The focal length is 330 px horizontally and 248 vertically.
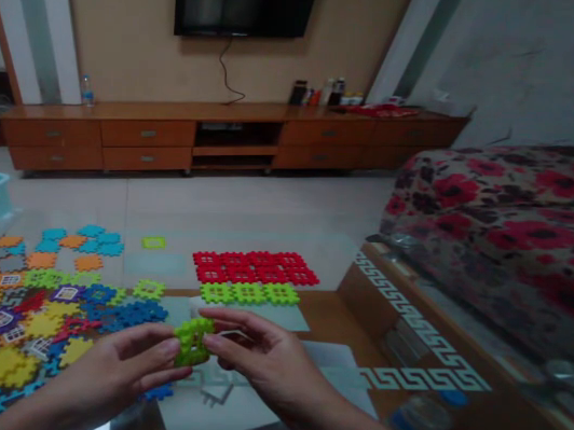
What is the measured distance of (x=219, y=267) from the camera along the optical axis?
645 mm

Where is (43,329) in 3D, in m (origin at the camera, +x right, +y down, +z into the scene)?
(-0.344, 0.229, 0.406)

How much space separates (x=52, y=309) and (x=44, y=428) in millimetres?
302

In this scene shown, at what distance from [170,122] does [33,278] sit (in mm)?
1481

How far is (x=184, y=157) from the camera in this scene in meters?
1.87

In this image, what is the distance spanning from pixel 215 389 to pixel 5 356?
380 millimetres

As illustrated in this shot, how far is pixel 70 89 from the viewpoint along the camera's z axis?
1648 mm

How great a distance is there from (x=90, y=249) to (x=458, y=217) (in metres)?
1.06

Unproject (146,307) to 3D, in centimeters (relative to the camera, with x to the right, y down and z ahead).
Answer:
(-21.7, 20.1, 50.3)

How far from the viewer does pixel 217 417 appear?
1.894 feet

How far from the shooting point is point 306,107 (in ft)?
7.84

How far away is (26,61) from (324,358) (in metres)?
2.22

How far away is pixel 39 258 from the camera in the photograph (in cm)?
53.4

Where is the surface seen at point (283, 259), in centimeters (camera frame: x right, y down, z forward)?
(-0.9, 11.8, 72.0)

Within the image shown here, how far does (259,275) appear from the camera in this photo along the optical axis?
0.66 m

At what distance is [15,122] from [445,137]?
236.7cm

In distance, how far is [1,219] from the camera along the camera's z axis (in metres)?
0.61

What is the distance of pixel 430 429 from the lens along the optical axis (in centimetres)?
72.4
